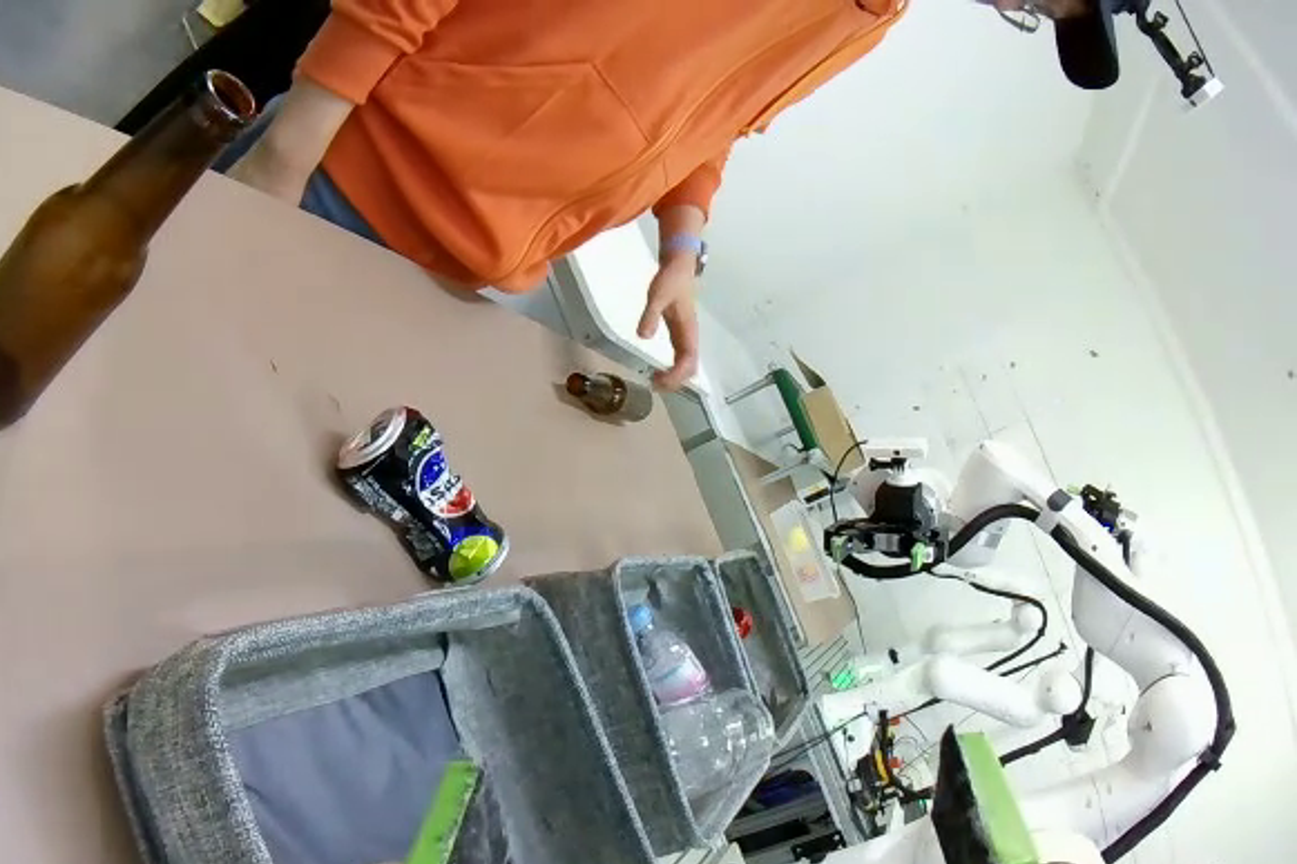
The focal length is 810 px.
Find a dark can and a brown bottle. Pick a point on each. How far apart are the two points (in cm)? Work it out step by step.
Dark can: pixel (391, 467), depth ~ 51.1 cm
Brown bottle: pixel (74, 262), depth ~ 24.0 cm
Gap in the image plane ~ 7.9 cm
Depth gap = 51.1 - 24.0 = 27.1 cm
Distance = sqrt(gap in the image plane**2 + depth gap**2) = sqrt(7.9**2 + 27.1**2) = 28.2 cm
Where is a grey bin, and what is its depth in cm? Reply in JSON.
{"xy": [521, 708], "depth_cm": 53.1}
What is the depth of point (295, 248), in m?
0.56
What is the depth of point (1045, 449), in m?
3.18
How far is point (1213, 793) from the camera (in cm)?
257.8
